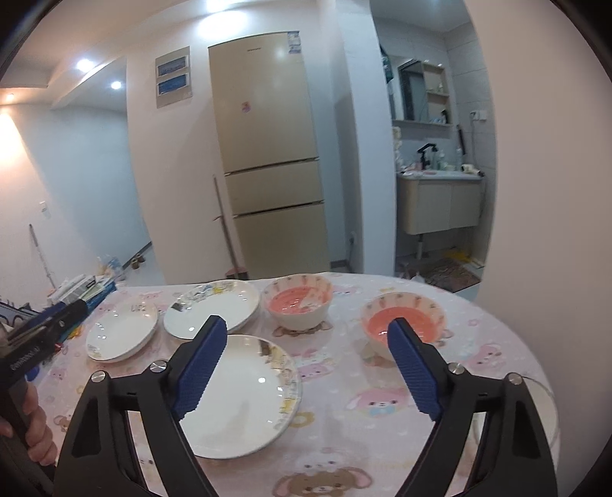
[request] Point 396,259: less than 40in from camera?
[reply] No.
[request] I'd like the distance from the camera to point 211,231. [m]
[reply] 1.756m.
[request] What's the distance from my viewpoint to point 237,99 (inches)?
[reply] 39.6in.
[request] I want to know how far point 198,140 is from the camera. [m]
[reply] 1.468m.
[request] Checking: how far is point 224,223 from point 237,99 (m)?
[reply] 0.814m.
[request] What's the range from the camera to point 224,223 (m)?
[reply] 1.513m.
